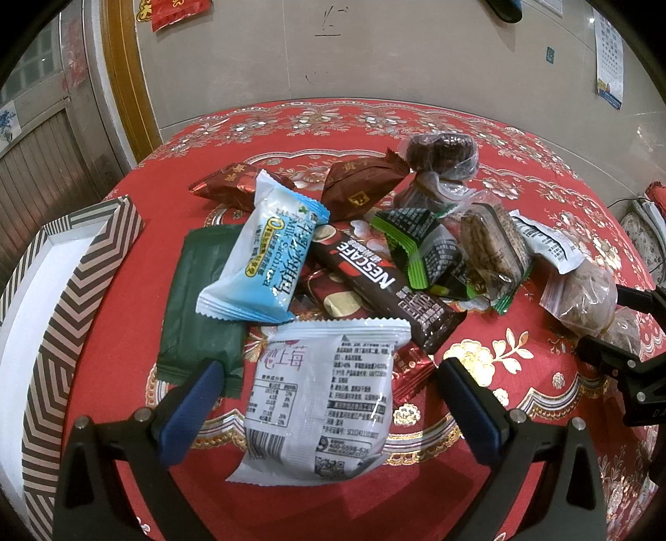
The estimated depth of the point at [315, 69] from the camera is 15.9 in.
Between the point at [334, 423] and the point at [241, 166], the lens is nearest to the point at [334, 423].
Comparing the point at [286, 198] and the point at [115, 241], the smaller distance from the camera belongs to the point at [286, 198].
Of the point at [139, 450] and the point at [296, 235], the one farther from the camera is the point at [296, 235].
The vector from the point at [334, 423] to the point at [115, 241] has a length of 8.3 in.
